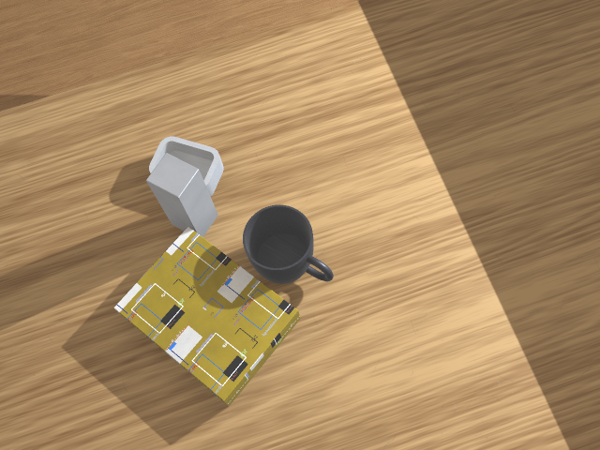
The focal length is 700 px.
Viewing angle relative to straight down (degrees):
24 deg
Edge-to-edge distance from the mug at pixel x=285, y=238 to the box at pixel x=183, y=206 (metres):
0.072m
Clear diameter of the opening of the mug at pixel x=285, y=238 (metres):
0.086m
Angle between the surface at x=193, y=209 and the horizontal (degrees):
90 deg
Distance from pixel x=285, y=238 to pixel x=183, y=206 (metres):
0.163m
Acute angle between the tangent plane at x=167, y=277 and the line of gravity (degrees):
90 deg
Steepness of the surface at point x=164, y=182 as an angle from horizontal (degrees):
1 deg
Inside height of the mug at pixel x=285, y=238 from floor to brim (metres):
0.075m
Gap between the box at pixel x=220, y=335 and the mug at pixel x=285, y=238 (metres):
0.008m
